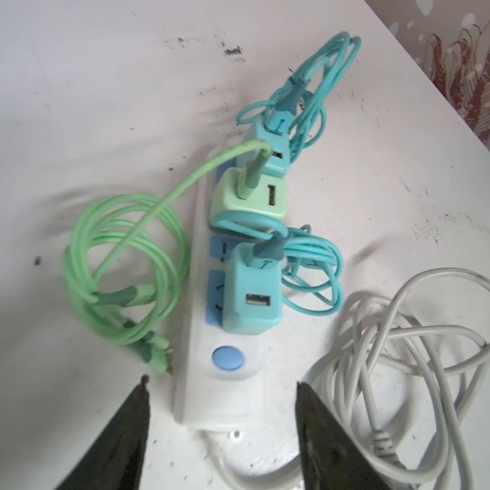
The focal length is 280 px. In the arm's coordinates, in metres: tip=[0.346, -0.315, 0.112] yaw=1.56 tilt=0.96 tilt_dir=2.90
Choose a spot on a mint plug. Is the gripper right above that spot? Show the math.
Mint plug: at (247, 199)
Spot straight below the gripper: (184, 390)
Error right in the image ~ 0.023 m
Error up in the image ~ 0.093 m
Image right, in the arm's axes = (cos(yaw), sin(yaw)) = (cos(1.56), sin(1.56)) = (0.011, 1.000)
Image up, in the arm's axes = (-sin(yaw), cos(yaw)) = (-1.000, 0.011)
Move = error right * image right + error up * image up = 0.023 * (0.011, 1.000) + 0.093 * (-1.000, 0.011) = (-0.093, 0.024) m
New position = tip + move = (0.346, -0.315) + (-0.093, 0.024) = (0.253, -0.291) m
Length of the move = sqrt((-0.093)**2 + 0.024**2) = 0.096 m
Lined up (within 0.02 m)? 0.096 >= 0.02, so no
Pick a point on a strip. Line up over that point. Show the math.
Strip: at (194, 335)
Spot straight below the gripper: (184, 390)
Error right in the image ~ 0.004 m
Error up in the image ~ 0.028 m
Image right, in the arm's axes = (cos(yaw), sin(yaw)) = (cos(1.56), sin(1.56)) = (0.011, 1.000)
Image up, in the arm's axes = (-sin(yaw), cos(yaw)) = (-1.000, 0.011)
Move = error right * image right + error up * image up = 0.004 * (0.011, 1.000) + 0.028 * (-1.000, 0.011) = (-0.028, 0.004) m
New position = tip + move = (0.346, -0.315) + (-0.028, 0.004) = (0.318, -0.311) m
Length of the move = sqrt((-0.028)**2 + 0.004**2) = 0.028 m
Lined up before moving (within 0.02 m)? 0.028 >= 0.02, so no
